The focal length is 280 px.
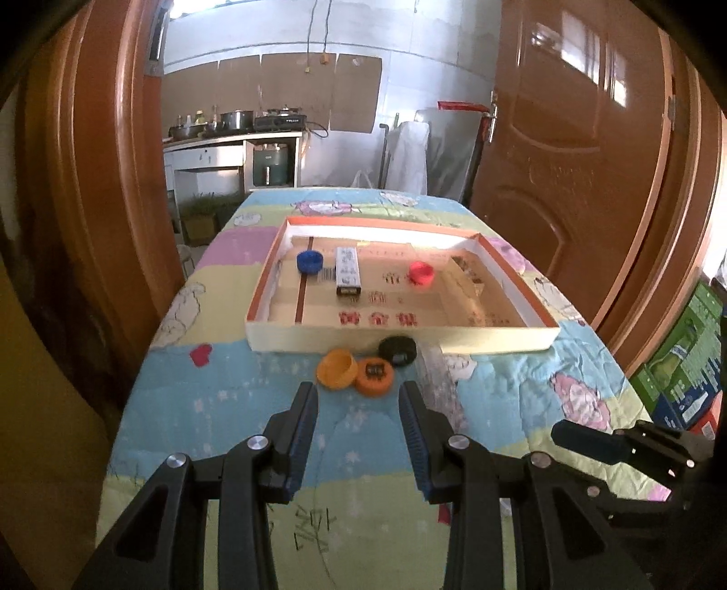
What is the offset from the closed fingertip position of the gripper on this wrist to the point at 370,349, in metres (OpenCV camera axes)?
(0.008, -0.009, 0.092)

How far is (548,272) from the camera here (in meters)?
0.674

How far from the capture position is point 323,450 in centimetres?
16.3

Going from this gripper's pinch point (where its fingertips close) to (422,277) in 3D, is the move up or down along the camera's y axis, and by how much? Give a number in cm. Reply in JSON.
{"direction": "up", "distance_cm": 8.0}

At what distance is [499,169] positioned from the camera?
2.895ft

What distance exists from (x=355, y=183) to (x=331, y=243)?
110.0 cm

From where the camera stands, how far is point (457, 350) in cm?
23.5

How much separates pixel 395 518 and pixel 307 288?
0.227 metres

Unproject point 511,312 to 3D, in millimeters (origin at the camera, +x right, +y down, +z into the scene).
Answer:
(181, -6, 299)

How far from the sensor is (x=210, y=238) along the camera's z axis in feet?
5.451

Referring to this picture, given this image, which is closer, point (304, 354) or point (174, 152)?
point (304, 354)

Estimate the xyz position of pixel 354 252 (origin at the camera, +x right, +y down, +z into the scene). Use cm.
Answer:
(-0.8, -7.7, 32.3)

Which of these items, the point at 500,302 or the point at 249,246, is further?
the point at 249,246

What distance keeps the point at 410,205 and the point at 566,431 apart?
0.551 meters

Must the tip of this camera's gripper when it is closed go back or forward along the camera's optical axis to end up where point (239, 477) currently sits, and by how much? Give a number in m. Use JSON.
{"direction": "back", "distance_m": 0.070}

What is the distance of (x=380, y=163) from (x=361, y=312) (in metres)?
2.068

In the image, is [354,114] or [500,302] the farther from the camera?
[354,114]

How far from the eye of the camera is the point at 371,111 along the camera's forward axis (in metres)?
1.670

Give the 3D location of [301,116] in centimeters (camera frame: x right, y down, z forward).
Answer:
(-34.6, -117.0, 128.7)

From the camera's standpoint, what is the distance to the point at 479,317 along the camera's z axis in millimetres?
284

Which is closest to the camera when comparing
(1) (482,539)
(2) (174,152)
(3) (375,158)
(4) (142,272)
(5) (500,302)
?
(1) (482,539)

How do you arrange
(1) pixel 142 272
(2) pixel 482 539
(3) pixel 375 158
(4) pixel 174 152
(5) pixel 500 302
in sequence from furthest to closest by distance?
(3) pixel 375 158 → (4) pixel 174 152 → (5) pixel 500 302 → (1) pixel 142 272 → (2) pixel 482 539

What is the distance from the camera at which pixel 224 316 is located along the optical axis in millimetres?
245

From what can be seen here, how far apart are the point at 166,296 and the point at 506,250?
0.532m

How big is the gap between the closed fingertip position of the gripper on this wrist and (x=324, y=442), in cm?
6.3

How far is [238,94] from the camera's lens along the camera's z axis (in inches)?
55.61

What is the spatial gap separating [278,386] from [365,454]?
8.0 centimetres
